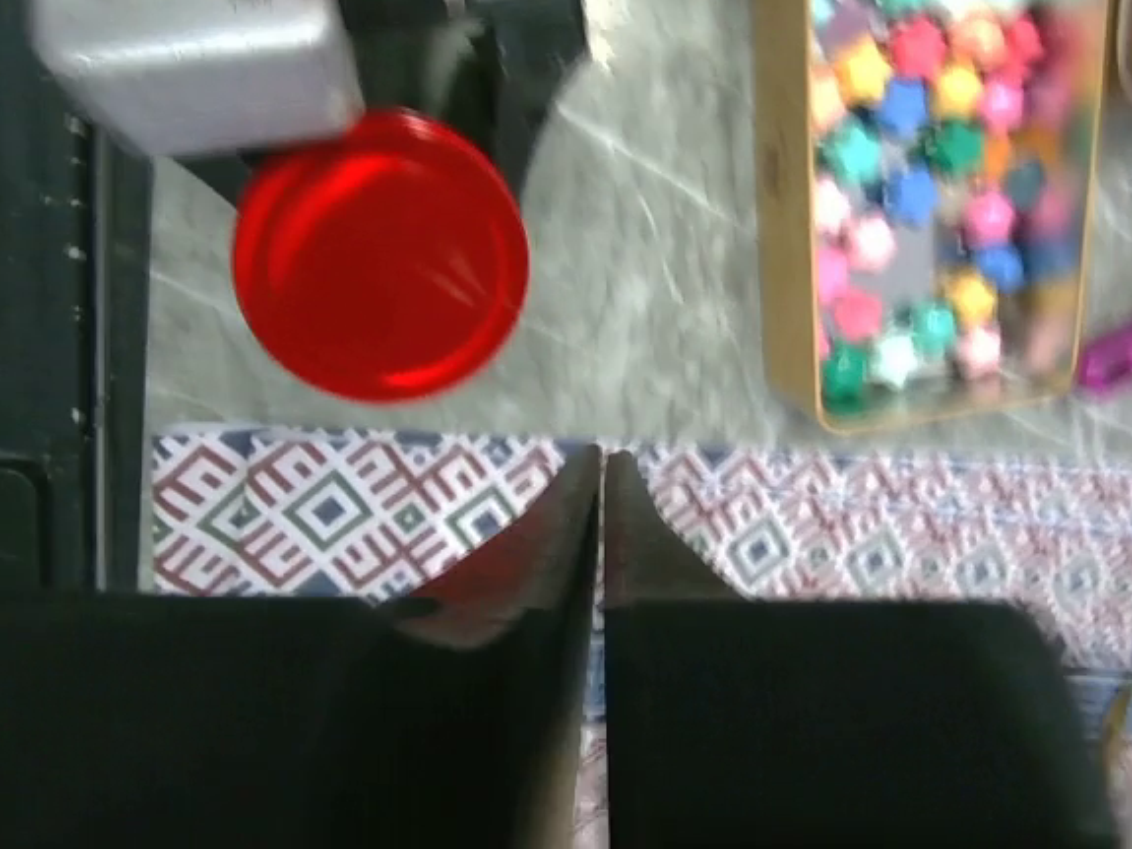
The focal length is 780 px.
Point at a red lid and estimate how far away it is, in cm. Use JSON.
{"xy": [380, 243], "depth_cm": 16.8}
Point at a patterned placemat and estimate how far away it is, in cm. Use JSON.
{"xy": [1123, 558], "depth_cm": 40.7}
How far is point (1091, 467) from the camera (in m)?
0.387
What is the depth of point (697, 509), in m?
0.340
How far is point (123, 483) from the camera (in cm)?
29.1
